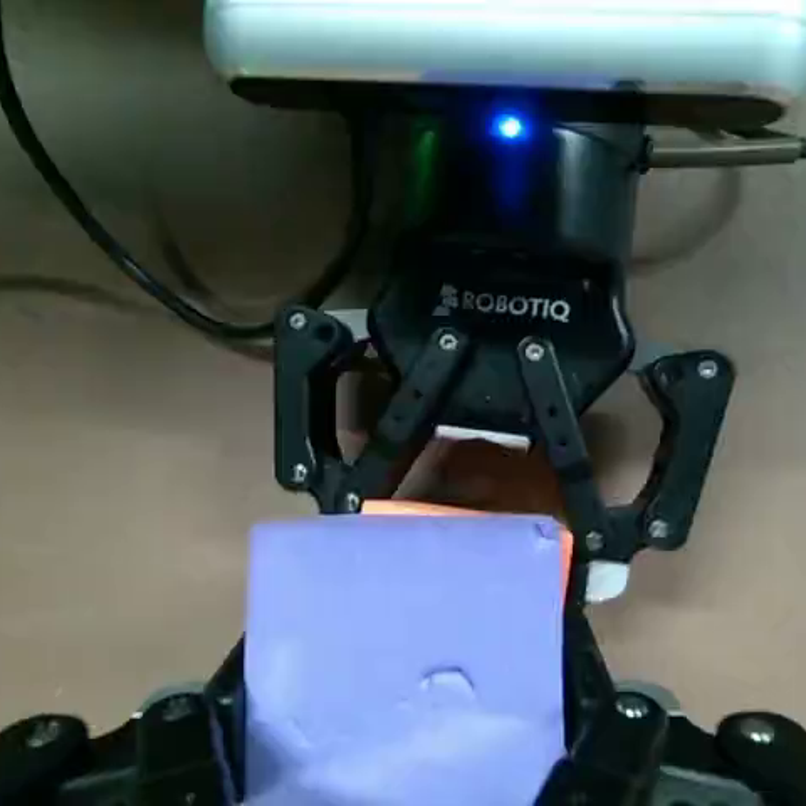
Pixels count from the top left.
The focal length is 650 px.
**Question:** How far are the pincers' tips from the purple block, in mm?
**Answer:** ~38 millimetres.

